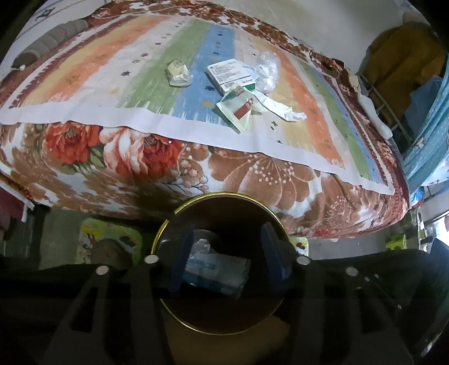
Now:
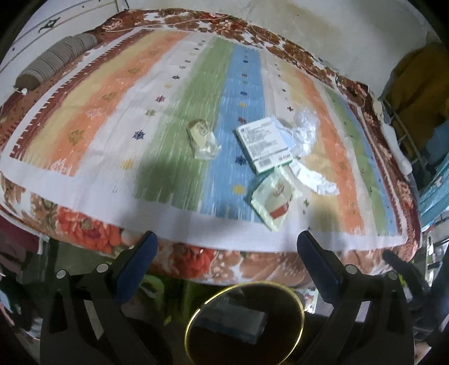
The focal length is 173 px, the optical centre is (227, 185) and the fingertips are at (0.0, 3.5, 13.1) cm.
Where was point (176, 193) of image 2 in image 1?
[152, 103]
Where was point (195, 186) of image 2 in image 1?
[169, 101]
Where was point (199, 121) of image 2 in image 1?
[176, 60]
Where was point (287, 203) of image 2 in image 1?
[248, 102]
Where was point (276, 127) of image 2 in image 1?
[240, 65]
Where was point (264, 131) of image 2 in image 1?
[230, 67]
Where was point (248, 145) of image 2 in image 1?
[216, 76]
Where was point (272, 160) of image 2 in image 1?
[236, 82]
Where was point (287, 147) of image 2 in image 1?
[249, 75]
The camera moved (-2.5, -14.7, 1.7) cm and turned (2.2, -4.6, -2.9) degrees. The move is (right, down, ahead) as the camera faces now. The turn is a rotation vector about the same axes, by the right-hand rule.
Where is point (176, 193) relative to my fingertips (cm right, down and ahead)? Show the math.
Match in image 1: (152, 103)
Lens distortion: too large to triangulate
Depth ~ 24.7 cm
Right of the camera = (x - centre x) * depth / focal length = (176 - 227) * 24.7 / 173 = -7.3 cm
Down from the camera = (y - centre y) * depth / focal length = (193 - 185) * 24.7 / 173 = 1.1 cm
Offset = (right, down, depth) - fingertips = (-7.3, 1.1, 24.7) - (0.0, 3.5, 13.1) = (-7.3, -2.4, 11.6) cm
Would the fingertips close on that exact spot? no
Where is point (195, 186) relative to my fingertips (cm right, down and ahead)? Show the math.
Match in image 1: (169, 101)
Lens distortion: too large to triangulate
Depth ~ 26.2 cm
Right of the camera = (x - centre x) * depth / focal length = (195 - 227) * 26.2 / 173 = -4.8 cm
Down from the camera = (y - centre y) * depth / focal length = (186 - 185) * 26.2 / 173 = 0.2 cm
Offset = (right, down, depth) - fingertips = (-4.8, 0.2, 26.2) - (0.0, 3.5, 13.1) = (-4.8, -3.3, 13.1) cm
Would the fingertips close on that exact spot? no
